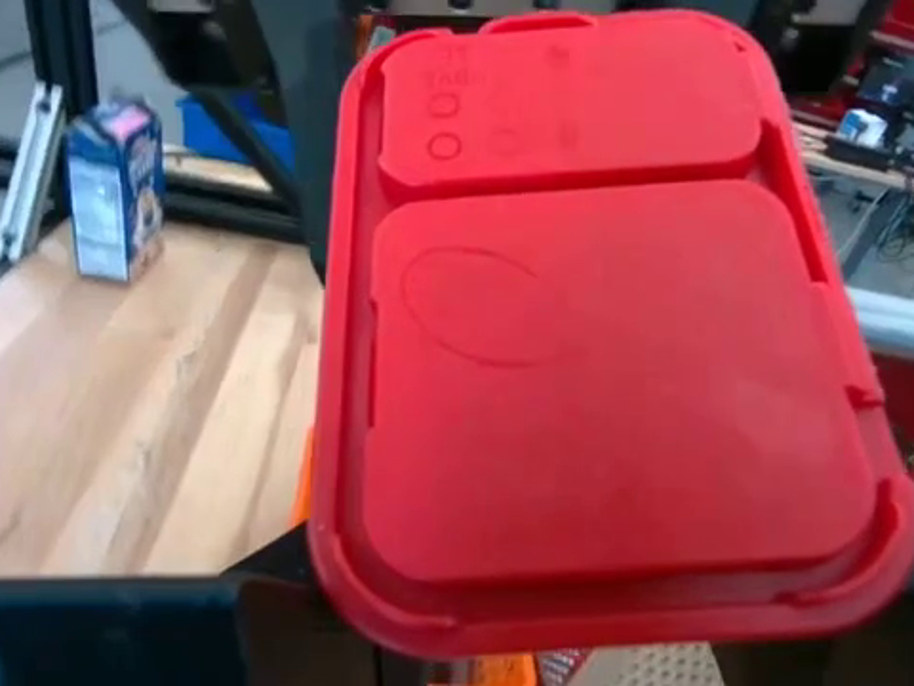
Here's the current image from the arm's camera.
Question: What's the length of the vector from the blue carton located at (115, 136) to the lid located at (610, 477)?
Options: 51 cm | 26 cm
Answer: 51 cm

